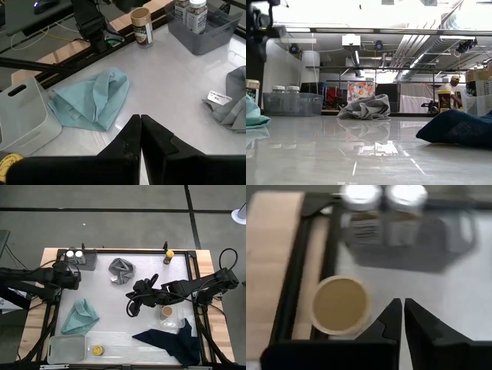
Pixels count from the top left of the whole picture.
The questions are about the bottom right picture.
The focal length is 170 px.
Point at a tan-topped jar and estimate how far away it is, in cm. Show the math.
Position in the image: (339, 304)
Endpoints: (329, 334), (354, 278)
Span in pixels = √((354 - 329)² + (334 - 278)²) = 61 px
Actual span ≈ 5.8 cm
Depth = focal length × actual span / span in pixels = 170 × 5.8 / 61 = 16.2 cm
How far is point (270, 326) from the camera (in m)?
0.249
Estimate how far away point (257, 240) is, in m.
0.308
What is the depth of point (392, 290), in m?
0.295
